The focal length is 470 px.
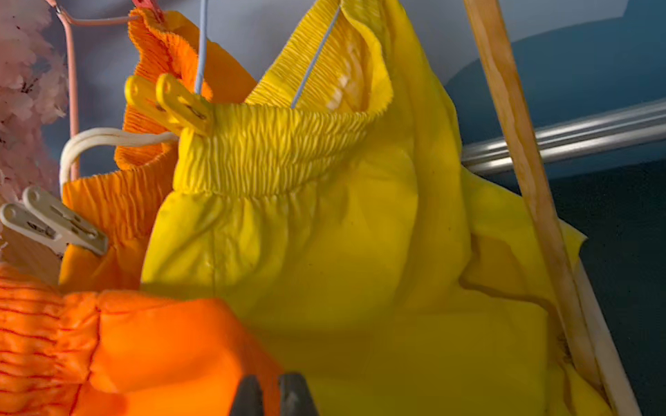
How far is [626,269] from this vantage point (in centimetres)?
54.7

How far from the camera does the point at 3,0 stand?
48.1 cm

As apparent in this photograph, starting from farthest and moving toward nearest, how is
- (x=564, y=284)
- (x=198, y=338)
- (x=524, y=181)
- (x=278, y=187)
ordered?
(x=564, y=284) > (x=524, y=181) > (x=278, y=187) > (x=198, y=338)

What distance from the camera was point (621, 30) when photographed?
1.743 feet

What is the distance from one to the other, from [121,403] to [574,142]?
22.62 inches

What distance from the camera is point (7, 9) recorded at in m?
0.501

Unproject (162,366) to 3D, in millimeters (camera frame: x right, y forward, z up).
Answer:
(-67, 178, -56)

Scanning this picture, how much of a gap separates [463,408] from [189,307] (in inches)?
10.52

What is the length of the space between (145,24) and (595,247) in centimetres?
52.5

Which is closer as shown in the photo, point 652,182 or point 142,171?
point 142,171

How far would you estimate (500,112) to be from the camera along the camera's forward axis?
0.322m

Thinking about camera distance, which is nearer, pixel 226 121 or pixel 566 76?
pixel 226 121

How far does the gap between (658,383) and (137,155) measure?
18.56 inches

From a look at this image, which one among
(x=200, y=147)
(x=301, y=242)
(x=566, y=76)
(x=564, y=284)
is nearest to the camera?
(x=200, y=147)

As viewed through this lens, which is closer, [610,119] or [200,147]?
[200,147]

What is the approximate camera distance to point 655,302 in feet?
1.683

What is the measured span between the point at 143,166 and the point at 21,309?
0.131 metres

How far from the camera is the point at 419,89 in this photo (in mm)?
379

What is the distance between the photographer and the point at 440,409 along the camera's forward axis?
0.367m

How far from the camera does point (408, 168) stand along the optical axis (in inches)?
14.10

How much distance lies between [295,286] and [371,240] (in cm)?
6.5

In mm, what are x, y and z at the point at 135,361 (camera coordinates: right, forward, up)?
(-76, 176, -54)

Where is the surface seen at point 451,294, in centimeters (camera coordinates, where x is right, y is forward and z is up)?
(10.1, 45.0, -6.8)
